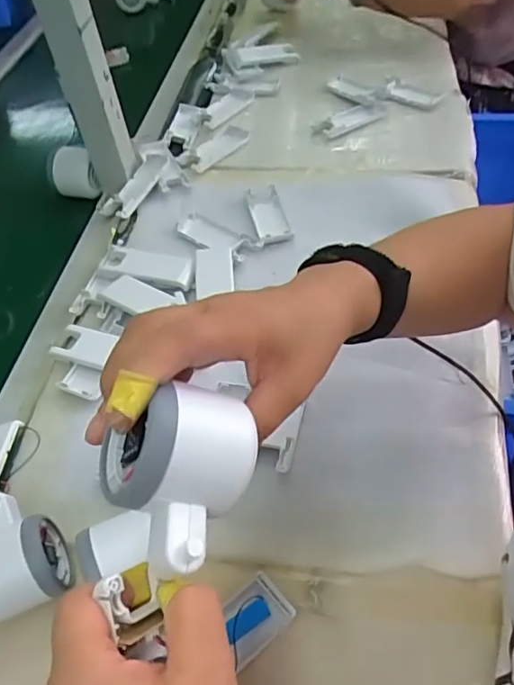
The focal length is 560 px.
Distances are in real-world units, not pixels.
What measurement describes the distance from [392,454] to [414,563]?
8.9 centimetres

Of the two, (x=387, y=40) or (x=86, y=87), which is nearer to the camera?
(x=86, y=87)

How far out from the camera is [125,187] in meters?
0.680

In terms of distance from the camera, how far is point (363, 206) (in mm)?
660

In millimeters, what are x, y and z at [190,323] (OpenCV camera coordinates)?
(-29, -8, 243)

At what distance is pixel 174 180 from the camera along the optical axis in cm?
68.5

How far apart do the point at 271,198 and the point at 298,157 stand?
0.085m

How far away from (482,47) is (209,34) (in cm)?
44.1

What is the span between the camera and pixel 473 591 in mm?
369

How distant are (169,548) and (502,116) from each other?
791 mm

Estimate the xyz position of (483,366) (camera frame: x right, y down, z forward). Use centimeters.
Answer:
(20.3, 2.2, 49.5)

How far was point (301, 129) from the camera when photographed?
748mm

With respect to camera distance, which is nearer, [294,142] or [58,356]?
[58,356]

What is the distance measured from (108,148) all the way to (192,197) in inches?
4.17

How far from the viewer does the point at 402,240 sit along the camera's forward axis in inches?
14.74

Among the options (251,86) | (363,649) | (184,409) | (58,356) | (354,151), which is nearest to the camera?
(184,409)

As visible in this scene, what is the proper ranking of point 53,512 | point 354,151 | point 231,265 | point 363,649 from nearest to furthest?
point 363,649 → point 53,512 → point 231,265 → point 354,151

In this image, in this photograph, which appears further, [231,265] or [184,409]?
[231,265]

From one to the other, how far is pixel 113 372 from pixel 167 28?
102.2 cm

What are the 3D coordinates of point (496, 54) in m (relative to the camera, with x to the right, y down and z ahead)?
(0.402, -0.481, 0.963)

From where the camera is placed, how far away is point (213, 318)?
10.04 inches

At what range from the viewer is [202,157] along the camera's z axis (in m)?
0.717

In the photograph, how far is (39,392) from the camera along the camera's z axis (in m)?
0.531
